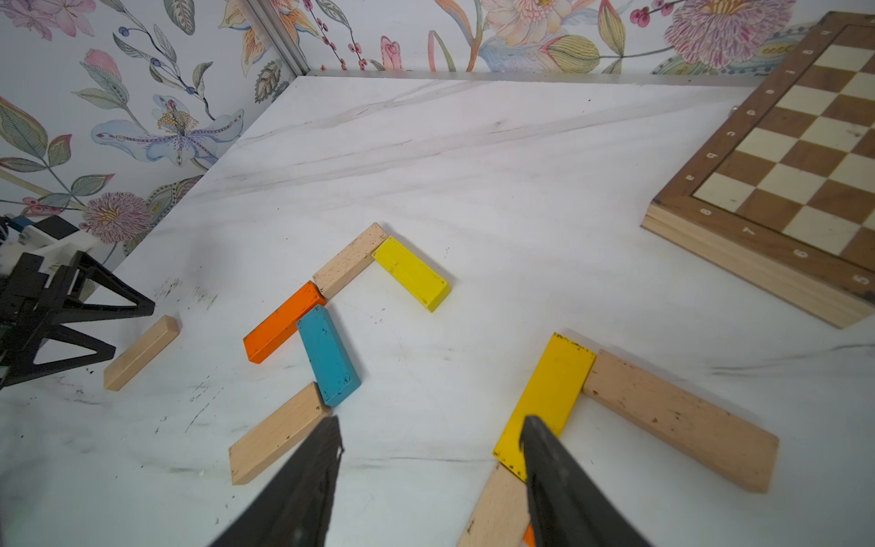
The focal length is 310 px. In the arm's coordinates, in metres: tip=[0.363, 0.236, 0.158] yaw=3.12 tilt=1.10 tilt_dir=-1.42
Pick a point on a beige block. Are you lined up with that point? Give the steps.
Beige block: at (129, 363)
Going straight down, the gripper lands at: (491, 465)
Error right in the image ≈ -0.409 m
Error up in the image ≈ 0.096 m
Image right, in the arm's axes = (cos(yaw), sin(yaw)) = (cos(3.12), sin(3.12)) = (-1.000, 0.022)
Image up, in the arm's axes = (-sin(yaw), cos(yaw)) = (-0.022, -1.000)
Move = error right × image right + error up × image up = -0.409 × (-1.000, 0.022) + 0.096 × (-0.022, -1.000) = (0.407, -0.105) m
New position = tip + move = (0.363, 0.236) + (0.407, -0.105) = (0.770, 0.131) m
Length of the move = √(0.407² + (-0.105)²) = 0.420 m
Lined up (within 0.02 m)? 0.420 ≥ 0.02, so no
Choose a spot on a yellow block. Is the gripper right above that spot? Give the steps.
Yellow block: at (566, 361)
Going straight down, the gripper lands at: (491, 465)
Error right in the image ≈ 0.058 m
Error up in the image ≈ 0.056 m
Image right, in the arm's axes = (cos(yaw), sin(yaw)) = (cos(3.12), sin(3.12)) = (-1.000, 0.022)
Image up, in the arm's axes = (-sin(yaw), cos(yaw)) = (-0.022, -1.000)
Move = error right × image right + error up × image up = 0.058 × (-1.000, 0.022) + 0.056 × (-0.022, -1.000) = (-0.059, -0.055) m
New position = tip + move = (0.363, 0.236) + (-0.059, -0.055) = (0.304, 0.181) m
Length of the move = √((-0.059)² + (-0.055)²) = 0.081 m
Lined up (within 0.02 m)? 0.081 ≥ 0.02, so no
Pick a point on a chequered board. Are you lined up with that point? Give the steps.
Chequered board: at (788, 167)
Going straight down, the gripper lands at: (491, 465)
Error right in the image ≈ 0.227 m
Error up in the image ≈ 0.161 m
Image right, in the arm's axes = (cos(yaw), sin(yaw)) = (cos(3.12), sin(3.12)) = (-1.000, 0.022)
Image up, in the arm's axes = (-sin(yaw), cos(yaw)) = (-0.022, -1.000)
Move = error right × image right + error up × image up = 0.227 × (-1.000, 0.022) + 0.161 × (-0.022, -1.000) = (-0.231, -0.156) m
New position = tip + move = (0.363, 0.236) + (-0.231, -0.156) = (0.132, 0.080) m
Length of the move = √((-0.231)² + (-0.156)²) = 0.279 m
Lined up (within 0.02 m)? 0.279 ≥ 0.02, so no
